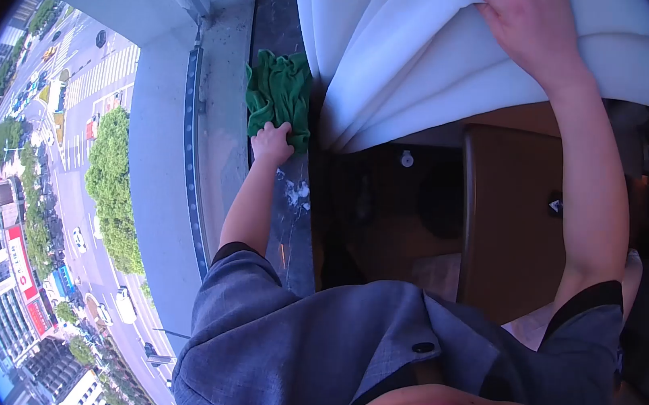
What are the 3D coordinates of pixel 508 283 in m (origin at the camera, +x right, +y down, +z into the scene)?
(0.463, 0.199, 0.473)

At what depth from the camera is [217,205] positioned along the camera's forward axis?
644 millimetres

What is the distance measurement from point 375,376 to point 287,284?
0.50 metres

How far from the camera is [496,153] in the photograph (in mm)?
451

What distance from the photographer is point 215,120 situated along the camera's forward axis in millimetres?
612

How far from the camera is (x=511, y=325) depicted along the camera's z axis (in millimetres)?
859

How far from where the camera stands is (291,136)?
0.54m

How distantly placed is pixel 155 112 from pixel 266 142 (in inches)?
18.77

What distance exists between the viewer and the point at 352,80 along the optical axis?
0.41m

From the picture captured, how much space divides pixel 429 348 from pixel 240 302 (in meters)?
0.16

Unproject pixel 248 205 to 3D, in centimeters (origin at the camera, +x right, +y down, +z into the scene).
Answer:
(-11.9, 0.5, 37.8)

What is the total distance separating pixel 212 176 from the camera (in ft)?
2.08

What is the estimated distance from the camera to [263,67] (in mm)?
531

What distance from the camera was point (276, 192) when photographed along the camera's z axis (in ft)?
1.95

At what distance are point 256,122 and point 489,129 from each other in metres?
0.53

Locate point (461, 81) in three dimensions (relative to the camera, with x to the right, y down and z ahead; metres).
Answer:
(0.170, -0.157, 0.251)
